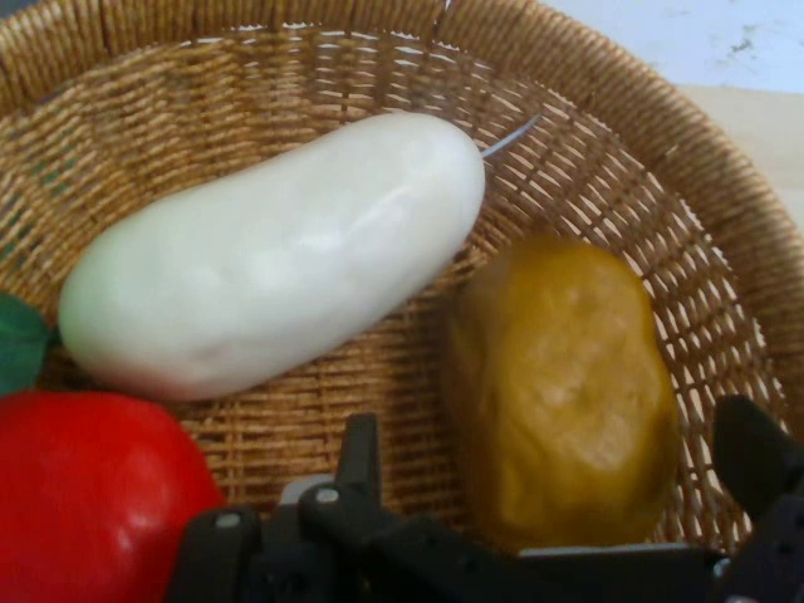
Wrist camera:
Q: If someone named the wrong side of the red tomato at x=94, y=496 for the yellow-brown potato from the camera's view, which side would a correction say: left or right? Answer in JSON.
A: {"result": "right"}
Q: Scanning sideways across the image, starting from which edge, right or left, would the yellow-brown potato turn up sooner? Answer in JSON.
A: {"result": "right"}
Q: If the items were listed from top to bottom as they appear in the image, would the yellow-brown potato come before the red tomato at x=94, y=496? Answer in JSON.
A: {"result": "yes"}
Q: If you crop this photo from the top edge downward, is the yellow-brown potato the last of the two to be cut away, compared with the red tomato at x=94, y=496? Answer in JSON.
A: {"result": "no"}
